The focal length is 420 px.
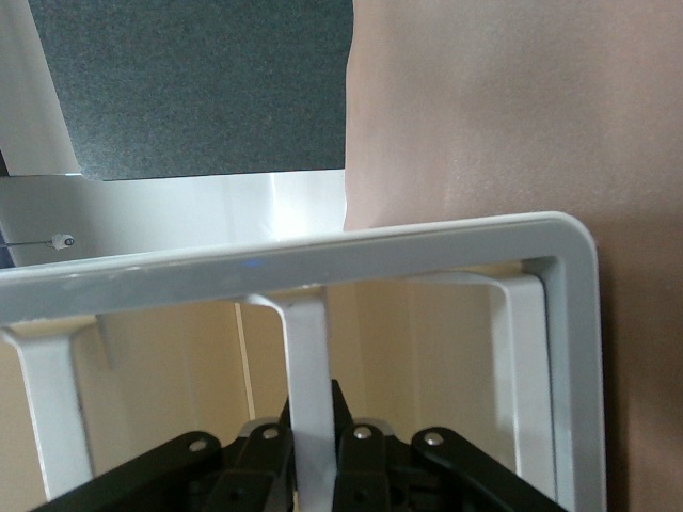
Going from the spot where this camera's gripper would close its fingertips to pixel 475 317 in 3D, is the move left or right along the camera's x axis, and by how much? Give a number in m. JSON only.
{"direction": "right", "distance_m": 0.072}

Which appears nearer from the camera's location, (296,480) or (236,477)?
(236,477)

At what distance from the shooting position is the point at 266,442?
0.12 m

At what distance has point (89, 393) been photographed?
0.11m

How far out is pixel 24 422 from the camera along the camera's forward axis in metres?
0.15

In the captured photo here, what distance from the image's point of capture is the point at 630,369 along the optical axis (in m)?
0.12

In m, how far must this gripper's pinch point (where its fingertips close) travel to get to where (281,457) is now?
0.06

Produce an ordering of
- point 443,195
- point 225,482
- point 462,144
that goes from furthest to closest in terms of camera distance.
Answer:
point 443,195 → point 462,144 → point 225,482

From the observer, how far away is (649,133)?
0.11 m

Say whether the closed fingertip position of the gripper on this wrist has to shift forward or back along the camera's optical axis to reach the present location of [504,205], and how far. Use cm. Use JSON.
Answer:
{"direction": "forward", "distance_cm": 2.0}

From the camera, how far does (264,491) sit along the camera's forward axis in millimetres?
90

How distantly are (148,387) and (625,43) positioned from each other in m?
0.19

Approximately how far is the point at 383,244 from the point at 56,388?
3.68 inches

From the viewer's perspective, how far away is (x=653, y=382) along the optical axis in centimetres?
11.5

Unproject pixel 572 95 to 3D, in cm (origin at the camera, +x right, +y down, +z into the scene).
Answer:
(7.6, -5.5, 13.7)

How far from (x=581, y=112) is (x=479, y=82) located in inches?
2.88

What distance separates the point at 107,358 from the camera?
125 mm

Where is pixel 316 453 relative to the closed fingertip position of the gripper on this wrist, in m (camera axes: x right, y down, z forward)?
(0.002, -0.007, -0.048)

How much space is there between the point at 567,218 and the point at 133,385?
15.1cm

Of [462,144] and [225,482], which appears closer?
[225,482]

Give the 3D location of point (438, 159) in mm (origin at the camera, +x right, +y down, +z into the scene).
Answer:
(57, -62, 252)

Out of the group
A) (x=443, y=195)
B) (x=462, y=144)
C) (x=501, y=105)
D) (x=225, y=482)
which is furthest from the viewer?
(x=443, y=195)

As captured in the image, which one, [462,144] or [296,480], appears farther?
[462,144]

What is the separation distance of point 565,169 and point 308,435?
123 millimetres

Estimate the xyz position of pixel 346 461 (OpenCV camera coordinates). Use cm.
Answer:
(0.0, 5.1, 10.5)

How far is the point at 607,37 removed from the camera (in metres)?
0.12

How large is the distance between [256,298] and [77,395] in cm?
5.4
